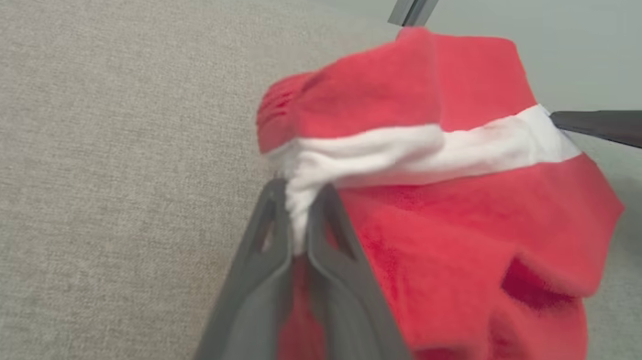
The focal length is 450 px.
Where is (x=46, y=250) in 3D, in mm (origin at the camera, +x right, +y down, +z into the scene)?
(-93, 24, 148)

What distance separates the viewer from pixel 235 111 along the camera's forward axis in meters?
0.229

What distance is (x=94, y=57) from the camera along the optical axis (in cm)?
22.3

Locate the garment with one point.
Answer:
[453,286]

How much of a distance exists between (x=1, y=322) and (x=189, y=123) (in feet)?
0.367

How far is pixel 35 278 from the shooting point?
141mm

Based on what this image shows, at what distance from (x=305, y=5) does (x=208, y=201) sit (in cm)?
25.7

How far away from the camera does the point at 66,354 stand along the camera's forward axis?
13.1cm

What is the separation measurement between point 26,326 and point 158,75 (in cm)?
13.9

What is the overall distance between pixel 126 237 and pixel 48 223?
0.087 ft

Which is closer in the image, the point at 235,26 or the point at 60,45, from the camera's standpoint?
the point at 60,45

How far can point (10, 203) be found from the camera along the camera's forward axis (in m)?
0.154

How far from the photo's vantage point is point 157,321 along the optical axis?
0.482ft

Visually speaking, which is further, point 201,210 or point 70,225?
point 201,210

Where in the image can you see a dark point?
(559, 119)

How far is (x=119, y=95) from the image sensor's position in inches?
8.25

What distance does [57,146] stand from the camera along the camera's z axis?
0.580ft

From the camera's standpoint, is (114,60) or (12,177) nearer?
(12,177)

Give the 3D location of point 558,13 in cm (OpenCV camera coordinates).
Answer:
(40.9, -28.9, 77.7)
